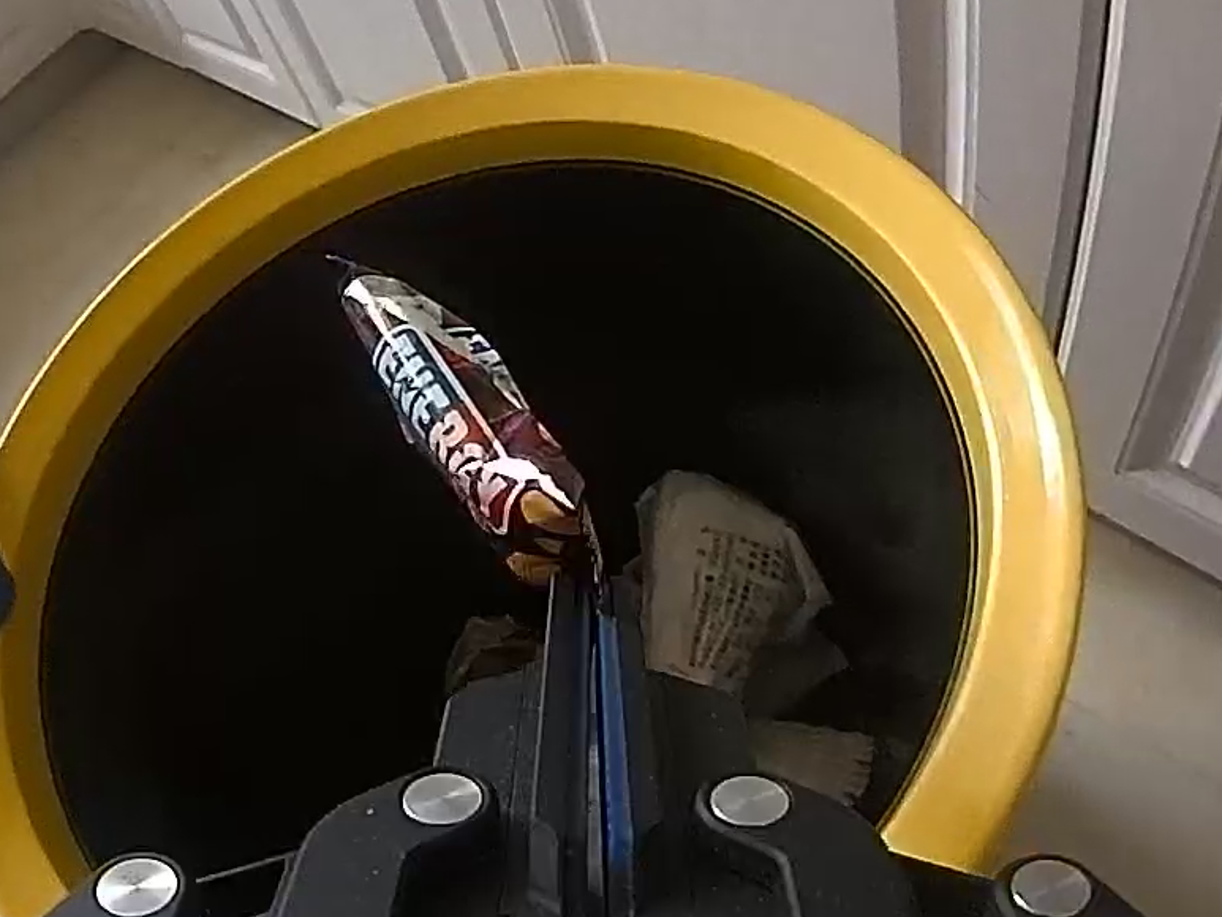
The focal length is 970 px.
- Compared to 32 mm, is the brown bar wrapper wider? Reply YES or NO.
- NO.
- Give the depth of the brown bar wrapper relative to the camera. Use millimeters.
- Approx. 129 mm.
